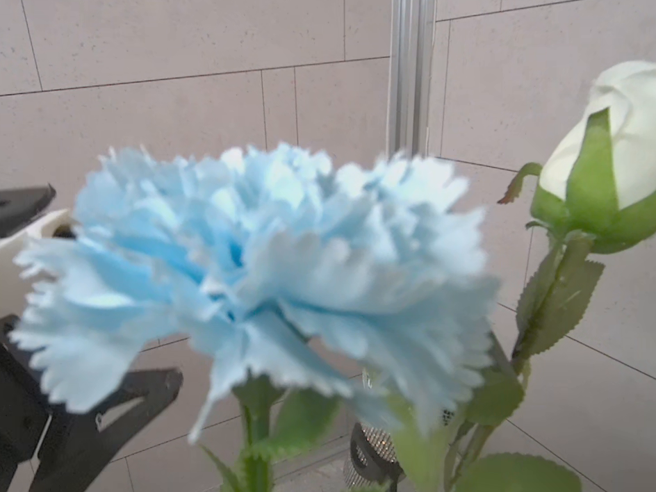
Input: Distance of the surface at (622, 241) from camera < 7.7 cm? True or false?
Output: False
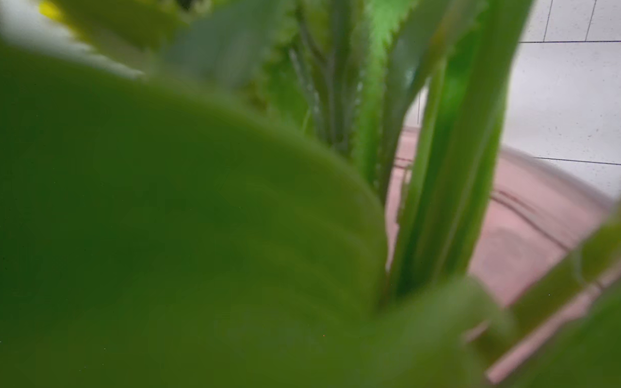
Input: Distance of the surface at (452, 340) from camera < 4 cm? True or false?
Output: False
